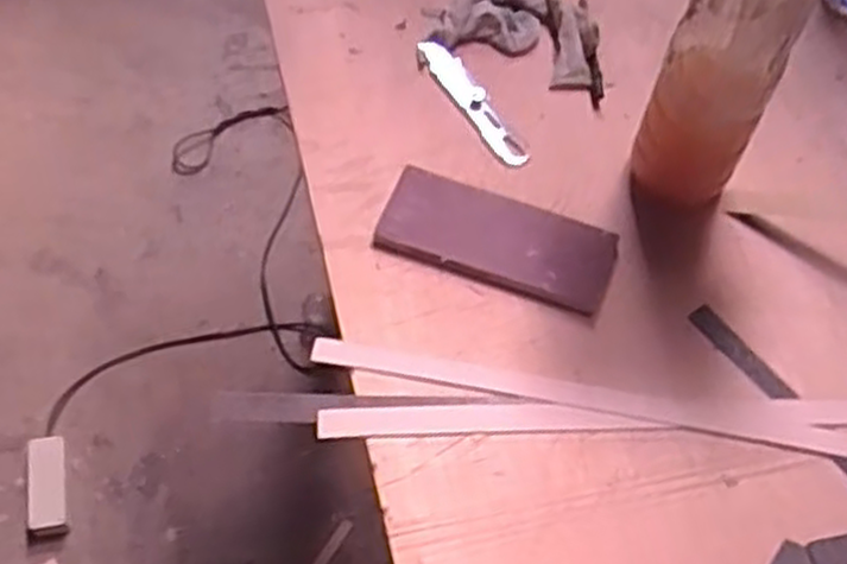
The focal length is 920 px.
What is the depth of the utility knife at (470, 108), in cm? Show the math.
Opposite edges: (424, 41), (523, 166)
Real size across the view ≈ 13.9 cm
Size in the image = √((523 − 424)² + (166 − 41)²) = 159 px
Depth = focal length × real size / size in the image = 920 × 13.9 / 159 = 80.4 cm
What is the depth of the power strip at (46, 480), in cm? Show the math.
Opposite edges: (44, 436), (47, 538)
Real size across the view ≈ 16.3 cm
Size in the image = √((47 − 44)² + (538 − 436)²) = 102 px
Depth = focal length × real size / size in the image = 920 × 16.3 / 102 = 147.0 cm
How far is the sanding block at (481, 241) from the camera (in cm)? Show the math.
Opposite edges: (385, 203), (610, 279)
Real size across the view ≈ 18.9 cm
Size in the image = √((610 − 385)² + (279 − 203)²) = 237 px
Depth = focal length × real size / size in the image = 920 × 18.9 / 237 = 73.4 cm
